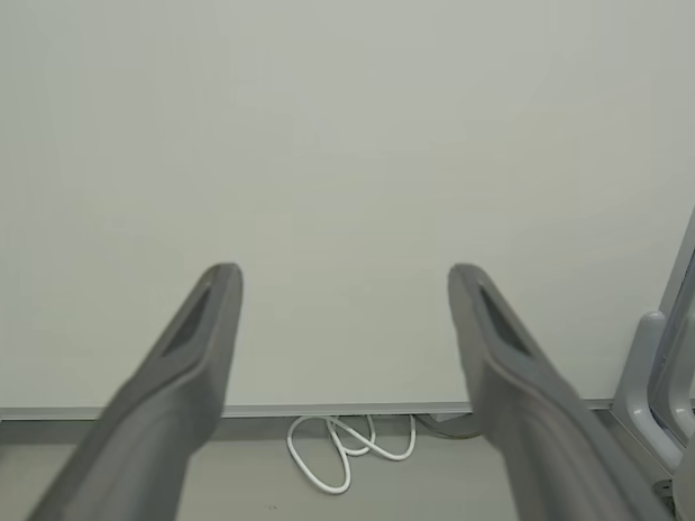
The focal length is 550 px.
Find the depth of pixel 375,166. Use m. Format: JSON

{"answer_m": 0.672}

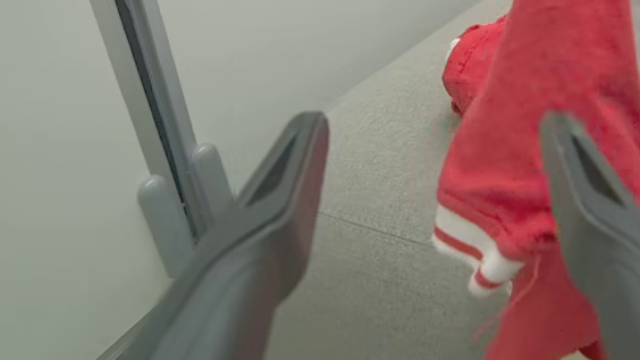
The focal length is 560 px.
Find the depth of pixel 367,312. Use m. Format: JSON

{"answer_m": 0.426}

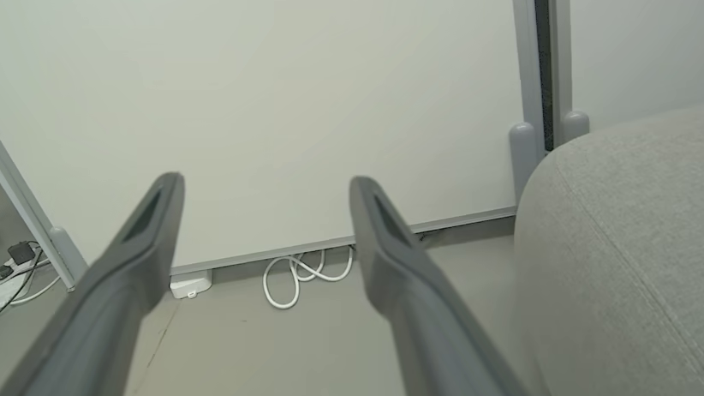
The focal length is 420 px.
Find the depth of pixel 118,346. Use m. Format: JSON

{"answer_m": 0.067}

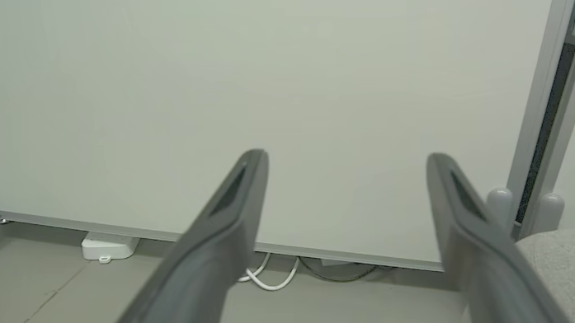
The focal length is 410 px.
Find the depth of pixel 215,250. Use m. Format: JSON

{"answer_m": 0.081}

